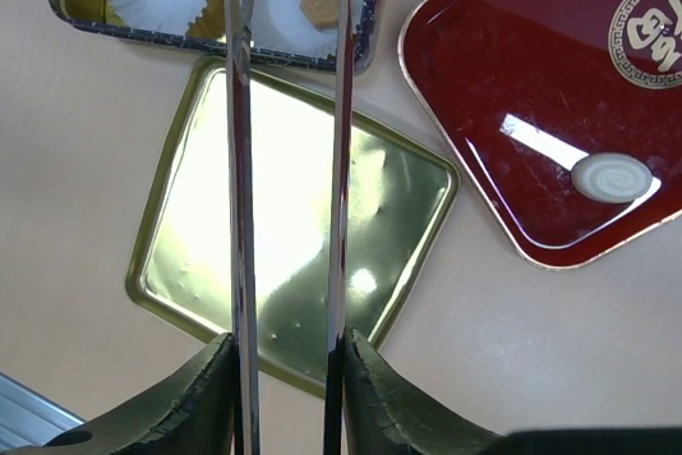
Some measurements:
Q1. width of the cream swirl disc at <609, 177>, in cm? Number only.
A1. 2.6

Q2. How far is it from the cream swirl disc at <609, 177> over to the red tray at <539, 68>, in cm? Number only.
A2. 6.9

